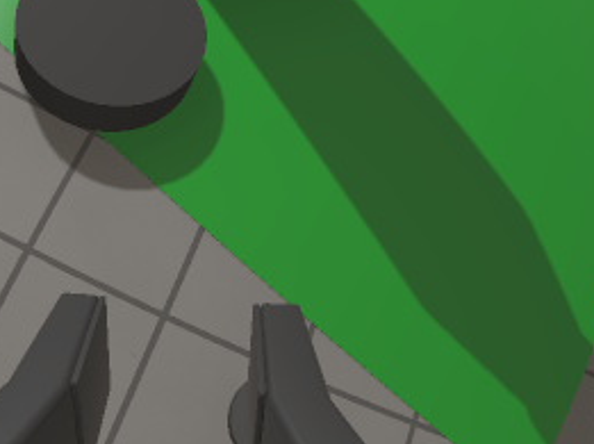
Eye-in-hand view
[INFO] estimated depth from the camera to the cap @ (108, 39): 155 mm
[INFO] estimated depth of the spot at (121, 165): 160 mm
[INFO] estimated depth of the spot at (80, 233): 150 mm
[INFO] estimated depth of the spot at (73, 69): 149 mm
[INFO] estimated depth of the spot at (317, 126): 188 mm
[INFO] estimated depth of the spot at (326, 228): 177 mm
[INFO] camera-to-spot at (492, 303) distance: 190 mm
